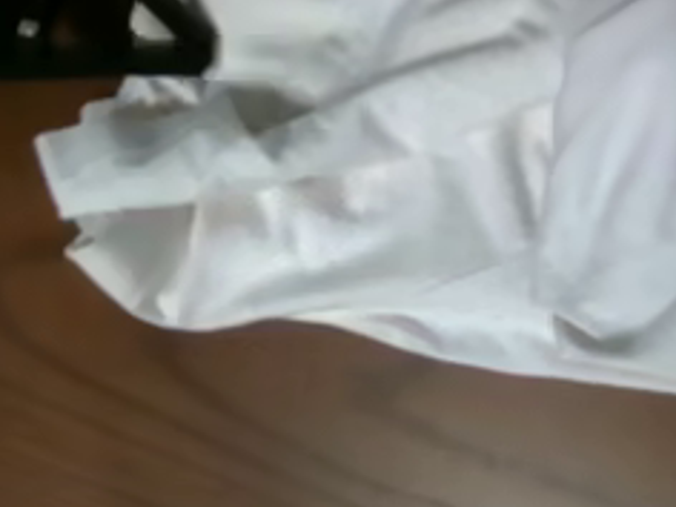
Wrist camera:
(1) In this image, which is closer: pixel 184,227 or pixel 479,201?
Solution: Pixel 479,201
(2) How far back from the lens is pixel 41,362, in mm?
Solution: 393 millimeters
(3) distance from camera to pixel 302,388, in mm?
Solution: 336 millimeters
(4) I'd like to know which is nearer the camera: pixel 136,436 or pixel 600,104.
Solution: Pixel 600,104
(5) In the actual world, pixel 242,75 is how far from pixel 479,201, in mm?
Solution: 98 millimeters
